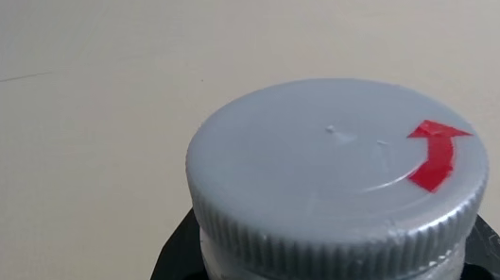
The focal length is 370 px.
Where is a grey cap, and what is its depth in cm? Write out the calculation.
Position in the image: (330, 183)
Edges: (189, 183), (485, 183)
Size in pixels = 485 - 189 = 296 px
Real size ≈ 5.4 cm
Distance = focal length × real size / size in pixels = 370 × 5.4 / 296 = 6.8 cm
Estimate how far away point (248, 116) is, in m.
0.082
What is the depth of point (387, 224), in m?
0.059
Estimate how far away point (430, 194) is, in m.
0.064
